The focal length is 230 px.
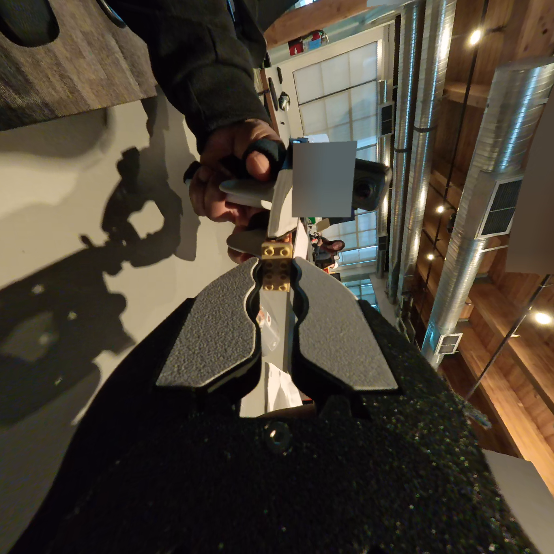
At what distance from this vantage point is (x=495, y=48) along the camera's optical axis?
2.99m

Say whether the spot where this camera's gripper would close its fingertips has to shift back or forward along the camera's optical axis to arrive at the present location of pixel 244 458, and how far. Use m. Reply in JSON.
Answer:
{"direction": "back", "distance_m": 0.098}

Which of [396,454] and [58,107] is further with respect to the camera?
[58,107]

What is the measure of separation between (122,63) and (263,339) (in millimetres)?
1746

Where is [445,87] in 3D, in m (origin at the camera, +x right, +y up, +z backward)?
(2.793, 3.142, -3.849)

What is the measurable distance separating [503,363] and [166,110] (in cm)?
543.0

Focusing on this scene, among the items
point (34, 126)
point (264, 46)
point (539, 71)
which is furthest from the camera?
point (539, 71)

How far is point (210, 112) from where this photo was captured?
0.707 ft

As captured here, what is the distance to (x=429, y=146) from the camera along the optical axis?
418.6cm

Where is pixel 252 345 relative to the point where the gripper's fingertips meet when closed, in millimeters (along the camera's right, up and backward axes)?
(-8, -32, 69)

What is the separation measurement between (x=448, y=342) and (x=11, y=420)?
206.25 inches

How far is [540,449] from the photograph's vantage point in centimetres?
316.0

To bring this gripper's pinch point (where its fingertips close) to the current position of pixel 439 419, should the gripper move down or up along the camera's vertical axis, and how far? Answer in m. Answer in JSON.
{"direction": "down", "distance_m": 0.045}

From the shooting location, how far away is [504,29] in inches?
111.62

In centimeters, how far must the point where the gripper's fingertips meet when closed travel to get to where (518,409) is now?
535.1

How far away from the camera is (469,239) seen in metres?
2.77

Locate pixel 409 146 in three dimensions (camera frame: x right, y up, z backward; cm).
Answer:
(275.0, 270.8, -483.1)

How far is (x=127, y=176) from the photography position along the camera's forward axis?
0.20m

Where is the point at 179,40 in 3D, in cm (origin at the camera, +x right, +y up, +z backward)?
(-8.3, 20.1, -19.8)

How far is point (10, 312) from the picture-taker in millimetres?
117

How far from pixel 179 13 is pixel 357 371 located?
0.30 meters

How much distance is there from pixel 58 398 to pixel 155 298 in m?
0.10

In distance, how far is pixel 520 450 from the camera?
3188mm

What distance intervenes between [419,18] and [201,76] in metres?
5.71

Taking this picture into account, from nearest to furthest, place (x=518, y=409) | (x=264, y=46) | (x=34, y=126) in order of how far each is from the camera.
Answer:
(x=34, y=126) → (x=264, y=46) → (x=518, y=409)

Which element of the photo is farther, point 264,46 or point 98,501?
point 264,46

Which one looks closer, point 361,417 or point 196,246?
point 361,417
